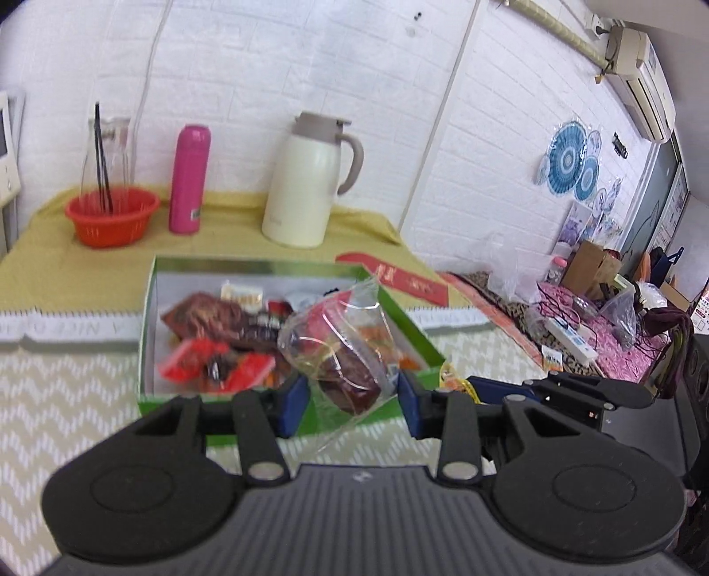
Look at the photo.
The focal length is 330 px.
the point at 542,279 distance from viewpoint (millimetres) = 1360
3D distance between the point at 542,279 and the point at 624,163 (millimetres) = 881
less depth (the point at 624,163 vs the point at 548,422) = point at 548,422
range offset the point at 321,29 behind the point at 173,270 (millimetres) = 165
farther from lens, the point at 505,370 or the point at 93,324 = point at 505,370
measured distance the point at 505,370 to the point at 93,324 (millimetres) = 557
